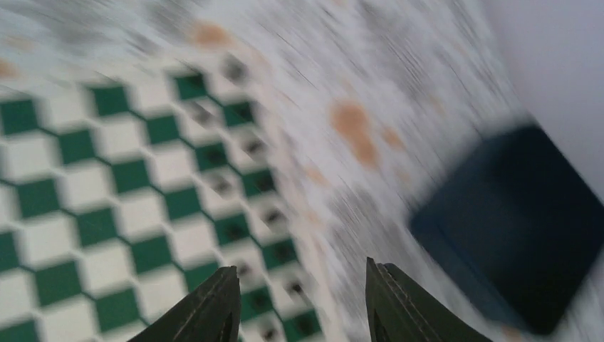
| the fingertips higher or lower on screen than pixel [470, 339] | higher |
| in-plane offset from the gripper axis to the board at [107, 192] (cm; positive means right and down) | (-18.4, 6.2) |
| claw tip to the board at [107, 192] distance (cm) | 25.4 |
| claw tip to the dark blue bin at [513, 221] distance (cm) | 40.7 |
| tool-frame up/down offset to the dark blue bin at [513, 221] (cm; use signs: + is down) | 15.4 |
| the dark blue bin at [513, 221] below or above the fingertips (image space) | above |
